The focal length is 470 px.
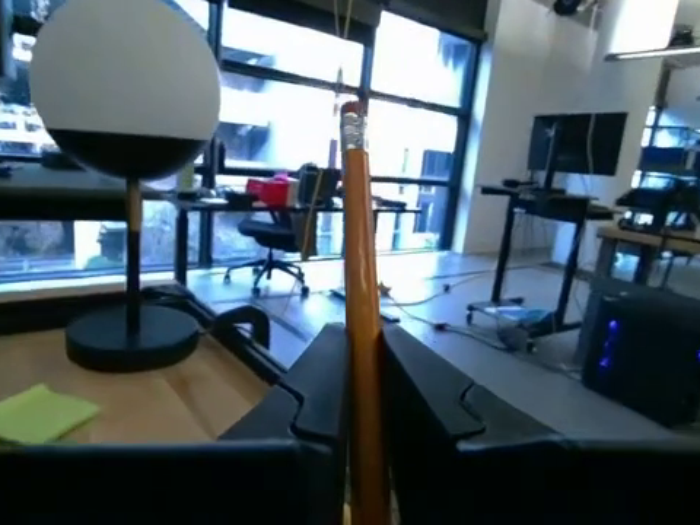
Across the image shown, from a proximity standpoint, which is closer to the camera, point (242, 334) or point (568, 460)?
point (568, 460)

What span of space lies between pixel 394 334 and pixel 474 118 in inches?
211.19

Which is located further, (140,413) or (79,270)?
(79,270)

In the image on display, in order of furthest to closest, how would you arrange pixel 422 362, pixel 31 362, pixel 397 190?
pixel 397 190 > pixel 31 362 > pixel 422 362

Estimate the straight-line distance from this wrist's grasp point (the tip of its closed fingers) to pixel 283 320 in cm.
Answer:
307.6

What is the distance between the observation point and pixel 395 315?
343.5 centimetres

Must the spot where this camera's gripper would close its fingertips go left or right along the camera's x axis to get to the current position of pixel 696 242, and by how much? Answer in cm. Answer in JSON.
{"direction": "right", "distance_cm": 177.8}

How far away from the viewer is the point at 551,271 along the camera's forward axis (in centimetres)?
484.6

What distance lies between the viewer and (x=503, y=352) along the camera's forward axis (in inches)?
119.10

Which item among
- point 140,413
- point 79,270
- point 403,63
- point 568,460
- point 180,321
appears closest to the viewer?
point 568,460

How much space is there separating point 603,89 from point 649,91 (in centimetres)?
44.0

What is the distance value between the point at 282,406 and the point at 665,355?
282.8 cm

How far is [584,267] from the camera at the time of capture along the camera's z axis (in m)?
3.452

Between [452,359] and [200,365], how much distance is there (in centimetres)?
244.9

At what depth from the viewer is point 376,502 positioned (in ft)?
0.274

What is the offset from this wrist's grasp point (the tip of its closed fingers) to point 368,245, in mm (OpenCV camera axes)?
(1, -22, 1)

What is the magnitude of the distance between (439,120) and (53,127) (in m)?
4.989

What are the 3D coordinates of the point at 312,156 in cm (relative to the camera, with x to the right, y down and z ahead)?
(-34.6, -96.9, 433.0)

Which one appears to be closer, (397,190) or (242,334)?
(242,334)

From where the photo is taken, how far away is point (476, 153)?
16.649 feet

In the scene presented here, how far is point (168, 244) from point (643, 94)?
4.893m

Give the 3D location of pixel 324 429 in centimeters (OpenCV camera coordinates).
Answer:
(-0.3, 2.1, 6.0)

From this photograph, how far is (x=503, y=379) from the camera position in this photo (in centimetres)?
264.2

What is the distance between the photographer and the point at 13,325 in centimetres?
56.8

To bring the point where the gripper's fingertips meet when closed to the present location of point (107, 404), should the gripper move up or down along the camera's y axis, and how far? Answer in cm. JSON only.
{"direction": "down", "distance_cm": 12.1}

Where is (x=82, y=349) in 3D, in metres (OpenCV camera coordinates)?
(-0.299, 0.097, 0.508)

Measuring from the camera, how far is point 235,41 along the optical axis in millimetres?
3711
